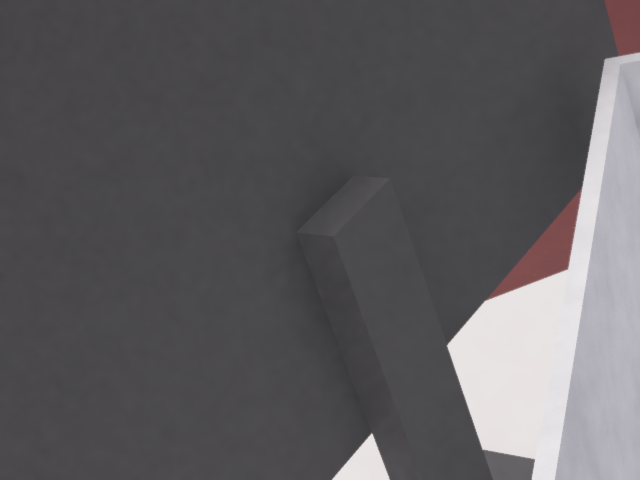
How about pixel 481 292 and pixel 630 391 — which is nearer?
pixel 630 391

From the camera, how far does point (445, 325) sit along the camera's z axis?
1.050 metres

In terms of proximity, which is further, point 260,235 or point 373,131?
point 373,131

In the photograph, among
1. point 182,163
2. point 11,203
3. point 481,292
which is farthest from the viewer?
point 481,292

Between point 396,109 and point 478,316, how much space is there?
36.7cm

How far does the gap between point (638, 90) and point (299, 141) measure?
0.286m

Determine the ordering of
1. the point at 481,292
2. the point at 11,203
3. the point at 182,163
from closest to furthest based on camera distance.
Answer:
the point at 11,203, the point at 182,163, the point at 481,292

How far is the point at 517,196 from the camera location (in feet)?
3.604

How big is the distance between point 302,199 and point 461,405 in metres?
0.169

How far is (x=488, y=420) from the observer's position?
1219mm

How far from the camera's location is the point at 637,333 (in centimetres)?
103.4

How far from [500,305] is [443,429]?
0.336 metres

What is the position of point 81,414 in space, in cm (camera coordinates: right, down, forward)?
(-11.0, 8.1, 82.8)

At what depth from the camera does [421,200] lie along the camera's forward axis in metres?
1.021

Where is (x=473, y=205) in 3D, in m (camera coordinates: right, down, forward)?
(0.091, -0.021, 1.062)

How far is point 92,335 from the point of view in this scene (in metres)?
0.829

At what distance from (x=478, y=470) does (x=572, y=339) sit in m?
0.184

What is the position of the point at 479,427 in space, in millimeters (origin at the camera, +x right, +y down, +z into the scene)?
(109, 128, 1216)

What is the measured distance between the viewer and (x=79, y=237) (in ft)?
2.683

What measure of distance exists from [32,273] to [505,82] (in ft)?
1.265

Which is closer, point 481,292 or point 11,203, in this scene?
point 11,203

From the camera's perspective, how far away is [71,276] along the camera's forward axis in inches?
32.12

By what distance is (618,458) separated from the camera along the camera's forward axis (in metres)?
0.932
